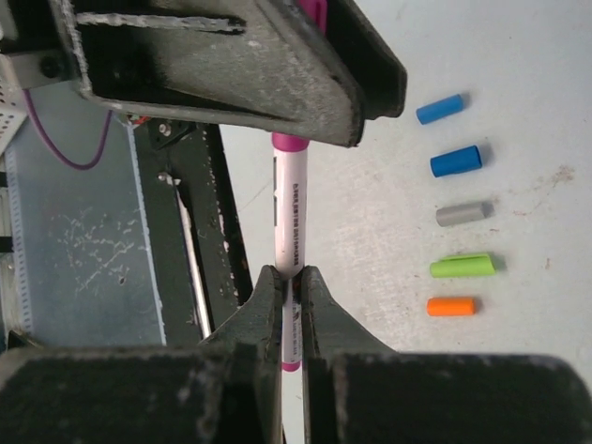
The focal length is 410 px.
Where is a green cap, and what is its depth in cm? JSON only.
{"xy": [472, 265], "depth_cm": 26.9}
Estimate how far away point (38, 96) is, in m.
0.666
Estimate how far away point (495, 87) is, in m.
0.271
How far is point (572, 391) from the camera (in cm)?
3.3
